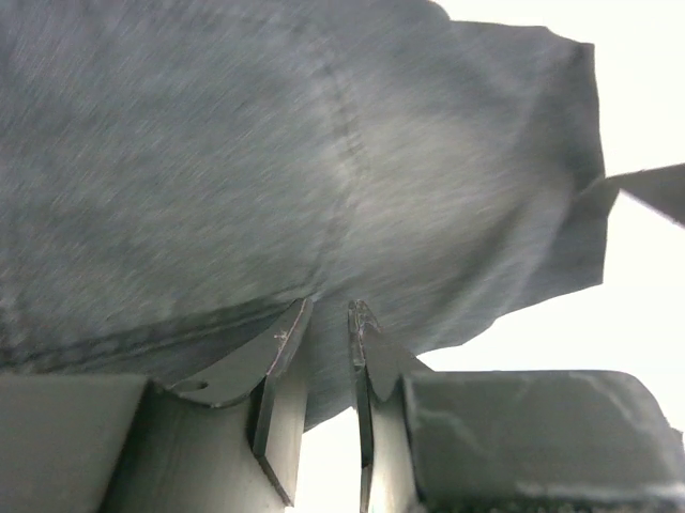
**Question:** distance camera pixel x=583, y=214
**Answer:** Pixel x=583, y=214 is at a depth of 28.2 cm.

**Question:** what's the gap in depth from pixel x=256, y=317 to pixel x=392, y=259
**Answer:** Measured from the camera, pixel x=392, y=259 sits behind pixel x=256, y=317 by 3.8 cm.

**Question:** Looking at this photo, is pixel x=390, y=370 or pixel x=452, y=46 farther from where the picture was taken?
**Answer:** As for pixel x=390, y=370 and pixel x=452, y=46, the farther away is pixel x=452, y=46.

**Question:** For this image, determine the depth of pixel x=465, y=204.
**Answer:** The distance between the lens and pixel x=465, y=204 is 21.9 cm.

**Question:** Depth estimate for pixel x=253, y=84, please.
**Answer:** The camera is separated from pixel x=253, y=84 by 14.5 cm.

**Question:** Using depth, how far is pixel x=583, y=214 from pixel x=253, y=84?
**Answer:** The segment joining pixel x=583, y=214 and pixel x=253, y=84 has a length of 24.0 cm.

